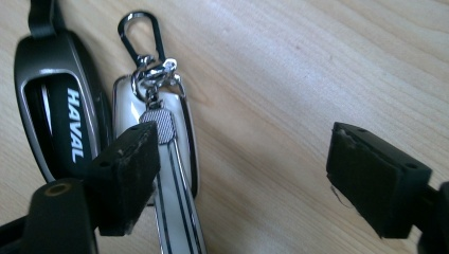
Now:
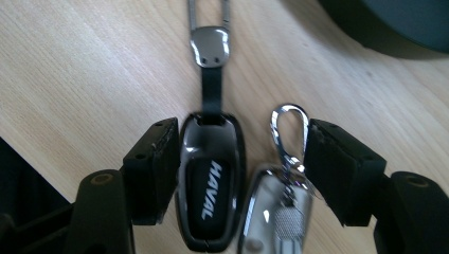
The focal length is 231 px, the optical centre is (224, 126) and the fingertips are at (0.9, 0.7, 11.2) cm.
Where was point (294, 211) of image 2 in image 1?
[161, 111]
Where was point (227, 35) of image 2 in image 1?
out of view
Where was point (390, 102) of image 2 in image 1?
out of view
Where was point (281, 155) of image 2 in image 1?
[134, 58]
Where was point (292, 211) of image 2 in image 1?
[158, 112]
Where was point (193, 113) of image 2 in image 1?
[25, 36]
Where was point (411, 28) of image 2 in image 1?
out of view
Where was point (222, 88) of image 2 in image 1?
[50, 6]
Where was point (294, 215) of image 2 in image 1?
[162, 116]
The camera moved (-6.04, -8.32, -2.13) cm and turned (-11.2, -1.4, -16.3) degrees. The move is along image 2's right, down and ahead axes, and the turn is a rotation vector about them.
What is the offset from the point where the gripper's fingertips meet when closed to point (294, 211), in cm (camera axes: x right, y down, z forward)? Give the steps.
In image 1: (161, 111)
Lens distortion: small
Corrected for the turn = (161, 111) rotated by (11.2, 1.4, 16.3) degrees = (178, 48)
Parallax in y = 48 - 211 = -163 px
Pixels from centre = 48 - 126 = -78 px
Depth = (focal length * move down - pixels from centre * move ahead) / parallax = (231 * (-8.32) - (-78) * (-2.13)) / (-163) = (-1921.92 - 166.14) / (-163) = -2088.06 / (-163) = 12.8 cm
Right of the camera = (x - centre x) * depth / focal length = (294 - 224) * 12.8 / 231 = 3.9 cm
Down from the camera = (y - centre y) * depth / focal length = (211 - 126) * 12.8 / 231 = 4.7 cm
From the fingertips = (right, down, depth) - fingertips = (3.9, 4.7, 12.8) - (0.9, 0.7, 11.2) = (3.0, 4.0, 1.6) cm
Between the fingers? no
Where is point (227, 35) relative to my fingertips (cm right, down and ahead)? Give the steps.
In image 1: out of view, so can't triangulate
Estimated depth ≈ 11.9 cm
Right of the camera = (x - centre x) * depth / focal length = (227 - 224) * 11.9 / 231 = 0.2 cm
Down from the camera = (y - centre y) * depth / focal length = (35 - 126) * 11.9 / 231 = -4.7 cm
From the fingertips = (right, down, depth) - fingertips = (0.2, -4.7, 11.9) - (0.9, 0.7, 11.2) = (-0.7, -5.4, 0.7) cm
Between the fingers? no
